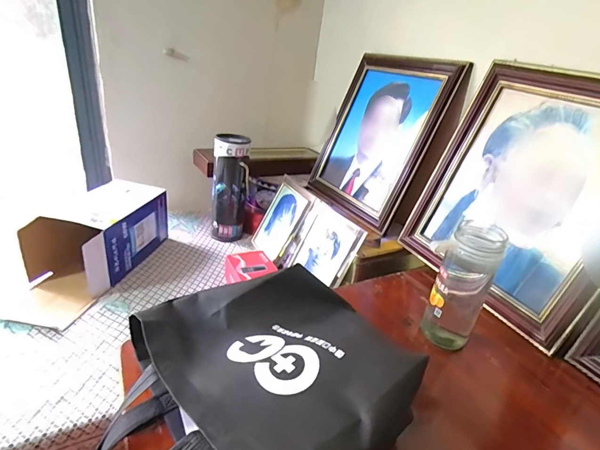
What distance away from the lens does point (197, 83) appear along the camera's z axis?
1.289 m

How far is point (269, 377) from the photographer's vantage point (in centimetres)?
34.3

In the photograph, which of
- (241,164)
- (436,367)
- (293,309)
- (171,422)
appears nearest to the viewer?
(171,422)

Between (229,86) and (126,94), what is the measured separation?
439 mm

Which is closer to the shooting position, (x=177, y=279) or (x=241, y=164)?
(x=177, y=279)

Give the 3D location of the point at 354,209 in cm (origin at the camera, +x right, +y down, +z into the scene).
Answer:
(13.4, -3.9, 88.5)

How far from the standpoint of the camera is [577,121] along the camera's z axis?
530 mm

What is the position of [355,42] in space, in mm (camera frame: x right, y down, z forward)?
(184, -604, 1184)

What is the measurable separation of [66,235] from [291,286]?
55.1 cm

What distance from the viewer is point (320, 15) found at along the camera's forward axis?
1.180m

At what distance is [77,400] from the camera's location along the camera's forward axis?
20.72 inches

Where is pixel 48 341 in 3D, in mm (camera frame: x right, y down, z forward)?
(-436, 201, 622)

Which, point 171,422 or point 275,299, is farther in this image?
point 275,299

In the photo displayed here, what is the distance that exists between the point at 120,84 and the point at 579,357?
123.6 cm

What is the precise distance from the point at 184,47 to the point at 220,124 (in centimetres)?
34.8

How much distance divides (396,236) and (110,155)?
3.002 ft

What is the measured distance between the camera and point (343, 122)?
96.4 centimetres

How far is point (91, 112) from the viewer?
110.3 centimetres

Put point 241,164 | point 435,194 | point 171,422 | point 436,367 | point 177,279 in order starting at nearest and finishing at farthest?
point 171,422
point 436,367
point 435,194
point 177,279
point 241,164

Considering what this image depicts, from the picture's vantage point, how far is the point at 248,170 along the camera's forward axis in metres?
0.962

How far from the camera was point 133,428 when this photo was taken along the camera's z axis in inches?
13.76

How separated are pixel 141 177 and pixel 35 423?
35.93 inches
